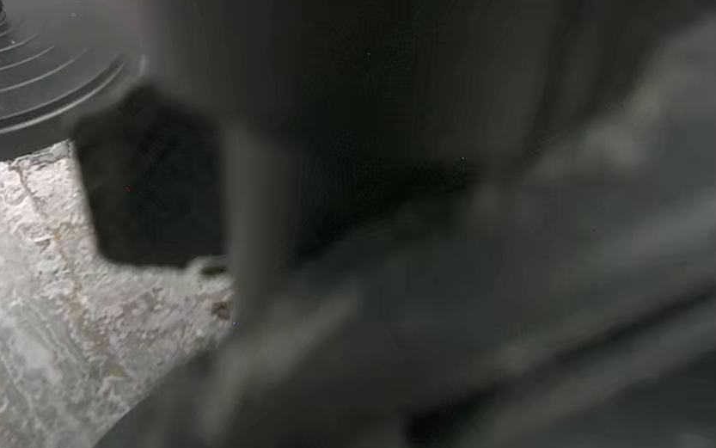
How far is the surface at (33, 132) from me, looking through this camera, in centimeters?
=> 19.2
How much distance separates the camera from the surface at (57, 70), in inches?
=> 8.0
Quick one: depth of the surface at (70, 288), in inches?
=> 6.4
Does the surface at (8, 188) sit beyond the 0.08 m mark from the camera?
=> Yes
